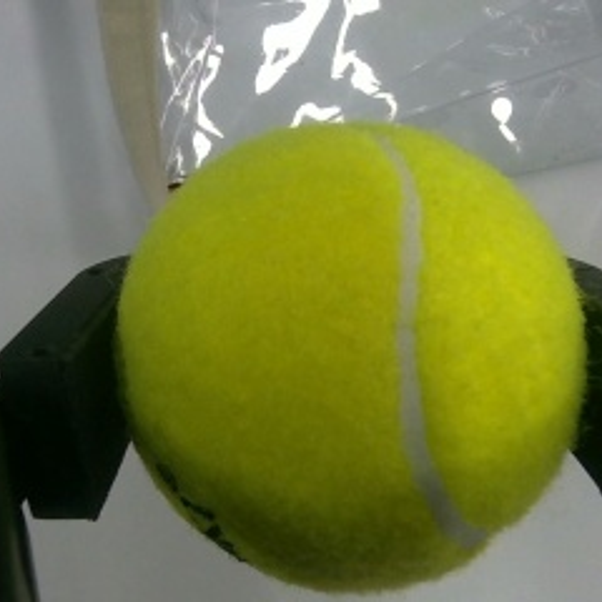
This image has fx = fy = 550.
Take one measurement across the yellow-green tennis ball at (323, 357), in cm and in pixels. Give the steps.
Actual size ≈ 6.3 cm
Edge pixels: (123, 368), (582, 345)
Size in the image = √((582 − 123)² + (368 − 345)²) = 460 px
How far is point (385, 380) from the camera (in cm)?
6.1
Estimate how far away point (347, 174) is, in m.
0.071
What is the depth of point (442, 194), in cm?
7.0
